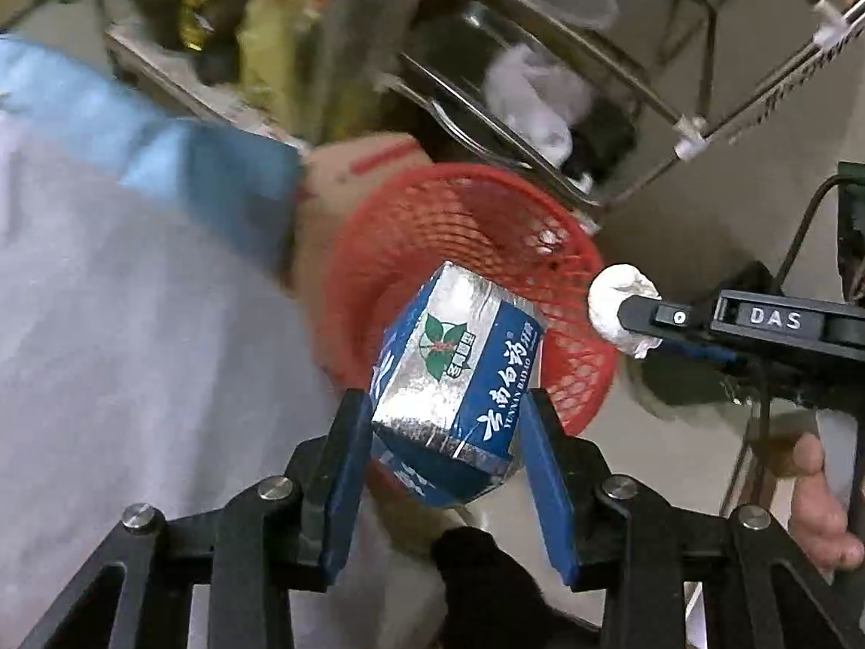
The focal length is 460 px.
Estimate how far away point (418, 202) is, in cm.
38.6
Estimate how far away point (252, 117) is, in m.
0.717
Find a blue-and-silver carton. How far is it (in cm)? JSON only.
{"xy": [454, 381], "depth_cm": 12.0}
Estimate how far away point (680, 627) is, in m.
0.044
